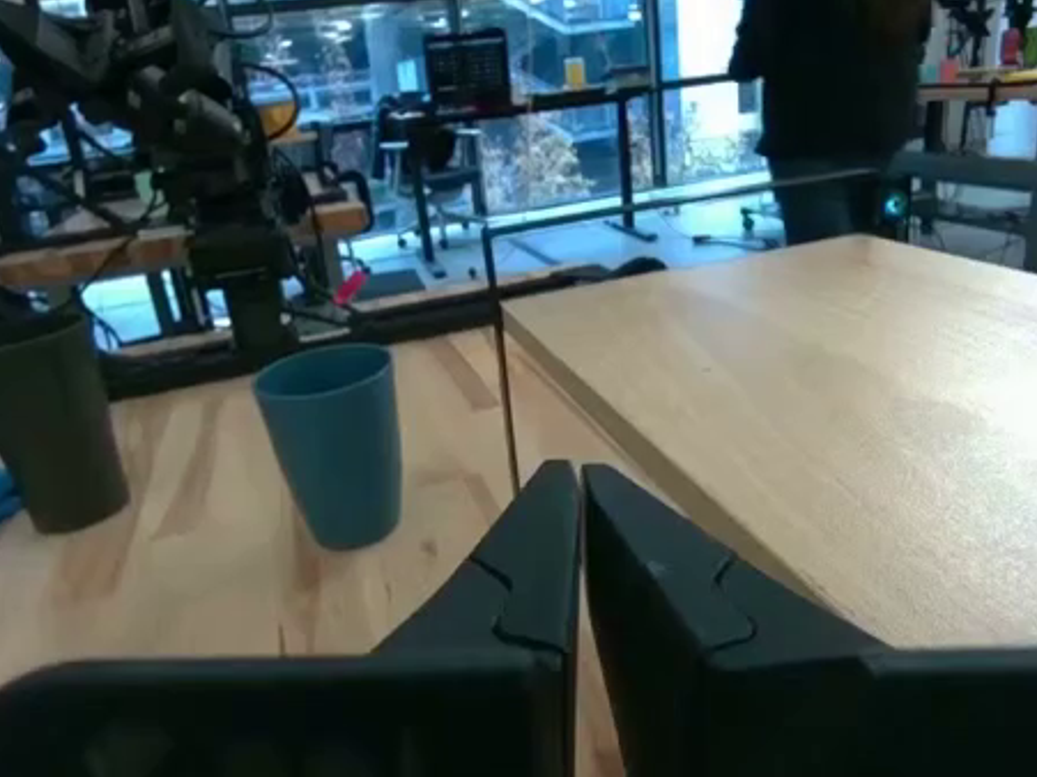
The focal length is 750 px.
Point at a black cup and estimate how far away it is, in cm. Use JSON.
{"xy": [28, 371], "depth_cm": 43.8}
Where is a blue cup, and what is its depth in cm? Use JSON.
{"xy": [339, 451], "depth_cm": 39.8}
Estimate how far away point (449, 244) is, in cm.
504.0
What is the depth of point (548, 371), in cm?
27.3
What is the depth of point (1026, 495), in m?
0.15
